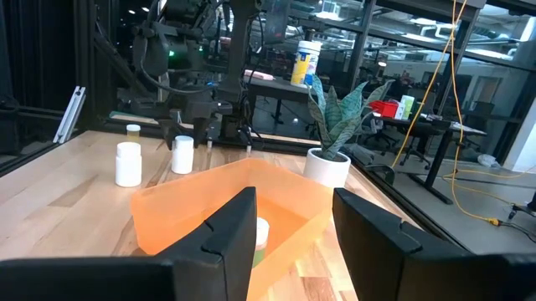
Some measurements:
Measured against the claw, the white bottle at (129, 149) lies left.
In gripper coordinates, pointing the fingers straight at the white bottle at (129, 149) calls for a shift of 25 cm to the left and 10 cm down.
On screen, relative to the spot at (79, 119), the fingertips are lower.
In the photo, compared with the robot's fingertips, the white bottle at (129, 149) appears higher.
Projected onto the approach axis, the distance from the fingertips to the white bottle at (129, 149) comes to 32 cm.
